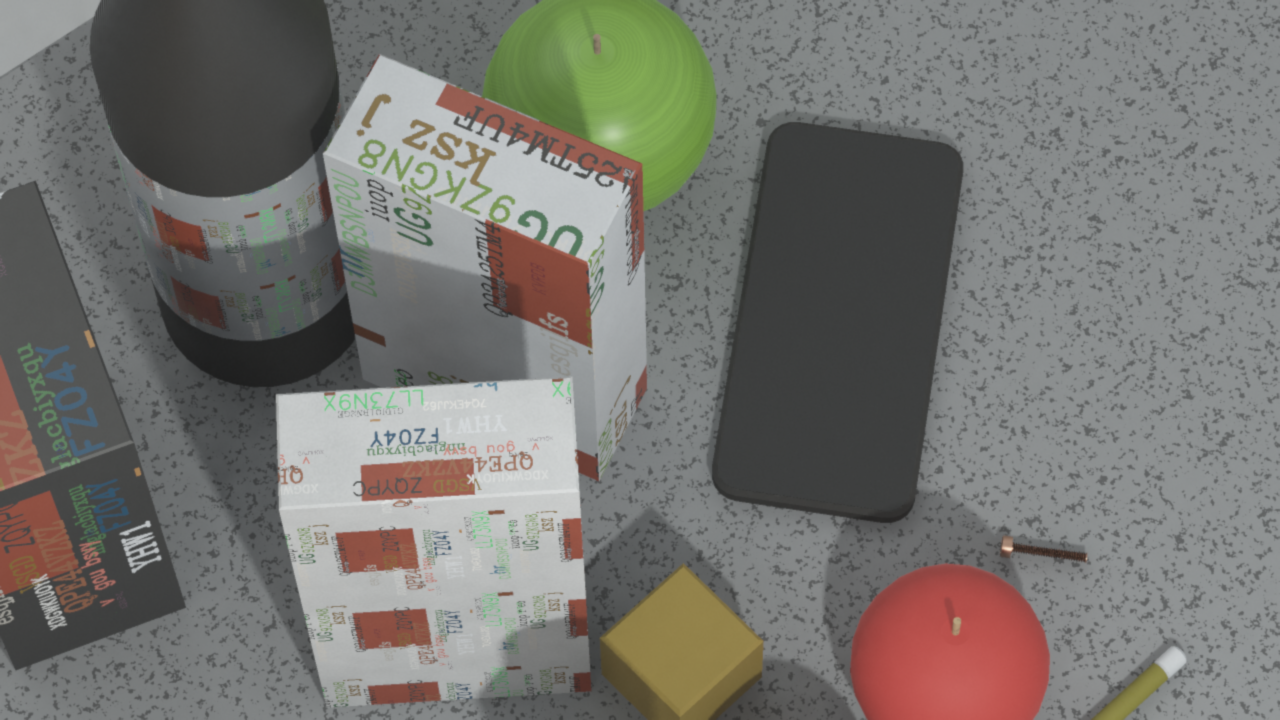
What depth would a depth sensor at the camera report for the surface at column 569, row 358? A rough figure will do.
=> 1.3 m
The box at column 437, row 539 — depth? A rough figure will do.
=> 1.2 m
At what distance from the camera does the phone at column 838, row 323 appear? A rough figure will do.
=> 1.4 m
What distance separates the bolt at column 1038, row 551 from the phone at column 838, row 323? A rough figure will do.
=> 0.1 m
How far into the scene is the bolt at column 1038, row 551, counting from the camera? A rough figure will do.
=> 1.4 m
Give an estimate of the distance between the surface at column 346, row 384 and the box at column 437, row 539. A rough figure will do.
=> 0.2 m
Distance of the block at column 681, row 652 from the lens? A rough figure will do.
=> 1.3 m
